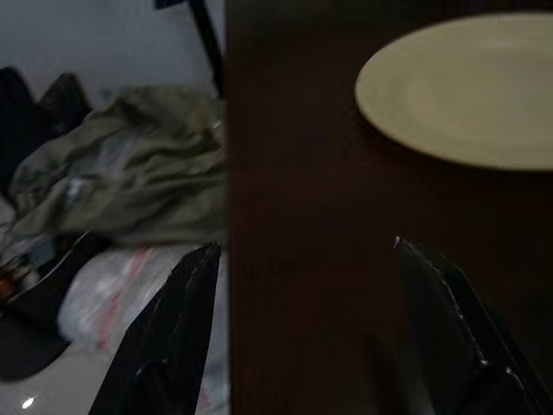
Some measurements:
Operator: depth from camera for point [123, 93]
A rough figure will do.
Robot: Approximately 35 inches.
Operator: depth from camera for point [31, 277]
A rough figure will do.
Robot: Approximately 34 inches.
Operator: depth from camera for point [164, 114]
A rough figure will do.
Robot: Approximately 36 inches.
Operator: depth from camera for point [309, 236]
A rough figure will do.
Robot: Approximately 8 inches.
